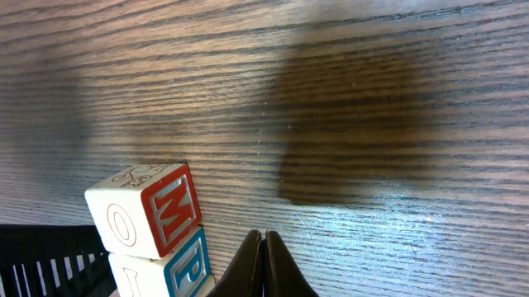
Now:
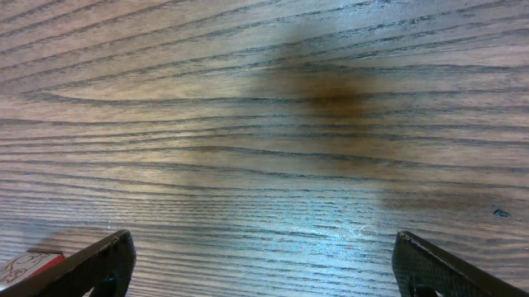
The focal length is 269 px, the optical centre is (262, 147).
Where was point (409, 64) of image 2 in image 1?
out of view
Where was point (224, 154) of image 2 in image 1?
out of view
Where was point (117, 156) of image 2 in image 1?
out of view
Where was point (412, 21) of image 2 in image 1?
out of view
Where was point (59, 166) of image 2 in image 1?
[194, 21]
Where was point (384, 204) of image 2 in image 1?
out of view
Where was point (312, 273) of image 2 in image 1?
out of view
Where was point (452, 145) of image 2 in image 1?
out of view
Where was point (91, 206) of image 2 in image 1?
[237, 82]
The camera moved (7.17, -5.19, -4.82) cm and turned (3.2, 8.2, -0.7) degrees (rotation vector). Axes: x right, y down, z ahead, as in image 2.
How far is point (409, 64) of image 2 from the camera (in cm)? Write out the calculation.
Same point in image 1: out of view, so can't triangulate
Estimated depth ≈ 9.6 cm
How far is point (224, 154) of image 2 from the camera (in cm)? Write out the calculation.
Same point in image 1: out of view, so can't triangulate
Estimated depth ≈ 12.1 cm
